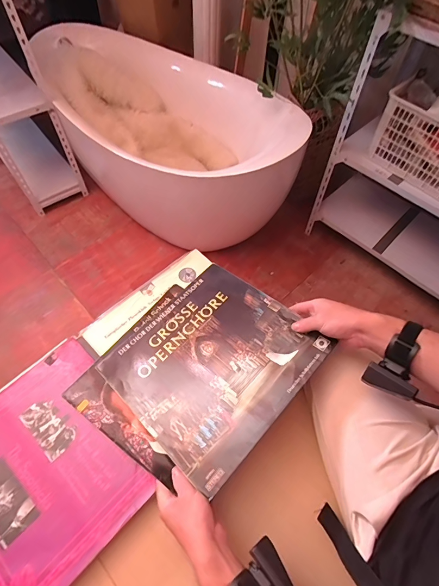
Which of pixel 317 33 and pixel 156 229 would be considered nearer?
pixel 317 33

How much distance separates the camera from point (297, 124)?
1384mm

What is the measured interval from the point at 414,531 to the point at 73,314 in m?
1.523

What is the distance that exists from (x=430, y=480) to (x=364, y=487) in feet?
0.280

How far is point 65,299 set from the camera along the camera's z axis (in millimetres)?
1616

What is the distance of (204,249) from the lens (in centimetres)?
174.9

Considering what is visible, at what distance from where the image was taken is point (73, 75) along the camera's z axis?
5.275 ft

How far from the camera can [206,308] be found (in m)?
0.667

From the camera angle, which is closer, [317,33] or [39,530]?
[39,530]

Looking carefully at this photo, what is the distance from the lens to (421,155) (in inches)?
48.15

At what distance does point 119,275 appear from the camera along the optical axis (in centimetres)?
169.3

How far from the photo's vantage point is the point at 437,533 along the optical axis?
391 mm

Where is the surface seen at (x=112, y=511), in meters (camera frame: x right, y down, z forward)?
(-0.166, 0.338, 0.521)

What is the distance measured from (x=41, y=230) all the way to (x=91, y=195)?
1.115ft

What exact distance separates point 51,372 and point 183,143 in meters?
1.597

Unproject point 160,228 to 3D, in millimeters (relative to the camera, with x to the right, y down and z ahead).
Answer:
(-299, -327, 1691)

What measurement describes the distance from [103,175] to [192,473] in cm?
151.4

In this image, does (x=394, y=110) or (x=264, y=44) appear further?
(x=264, y=44)

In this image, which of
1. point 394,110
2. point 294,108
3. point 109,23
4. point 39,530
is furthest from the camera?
point 109,23

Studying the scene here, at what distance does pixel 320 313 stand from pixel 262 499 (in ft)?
1.058

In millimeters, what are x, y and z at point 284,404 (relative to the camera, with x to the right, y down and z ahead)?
(105, 179, 543)

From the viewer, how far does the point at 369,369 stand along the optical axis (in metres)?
0.496

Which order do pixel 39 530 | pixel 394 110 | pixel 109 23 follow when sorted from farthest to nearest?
pixel 109 23 > pixel 394 110 > pixel 39 530
